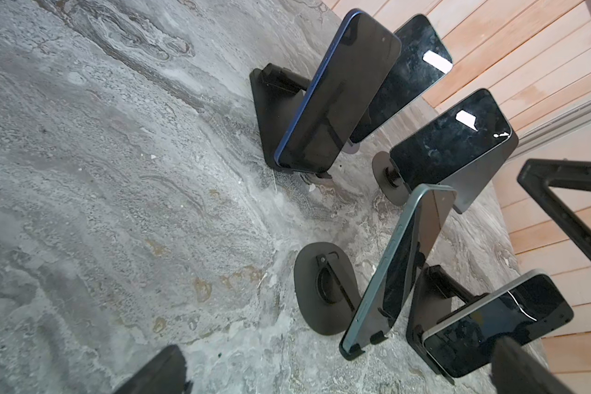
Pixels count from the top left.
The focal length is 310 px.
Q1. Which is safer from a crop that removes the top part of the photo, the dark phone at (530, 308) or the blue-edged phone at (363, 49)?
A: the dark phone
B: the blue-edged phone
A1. A

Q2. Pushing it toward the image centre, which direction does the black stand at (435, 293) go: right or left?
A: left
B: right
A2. A

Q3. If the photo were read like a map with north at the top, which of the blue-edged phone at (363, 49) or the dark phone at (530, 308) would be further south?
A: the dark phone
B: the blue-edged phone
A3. A

